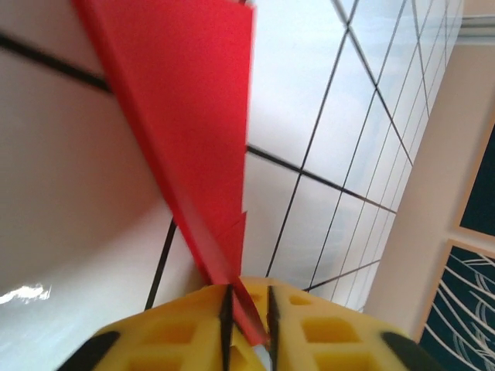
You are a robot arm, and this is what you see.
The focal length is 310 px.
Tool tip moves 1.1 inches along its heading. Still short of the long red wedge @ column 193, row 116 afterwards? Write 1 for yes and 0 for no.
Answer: 1
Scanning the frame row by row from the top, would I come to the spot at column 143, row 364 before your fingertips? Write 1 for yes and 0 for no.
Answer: 0
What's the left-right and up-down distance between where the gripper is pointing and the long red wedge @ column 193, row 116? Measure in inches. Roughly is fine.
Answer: left: 1, up: 2
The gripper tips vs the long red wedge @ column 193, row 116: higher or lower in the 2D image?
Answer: lower
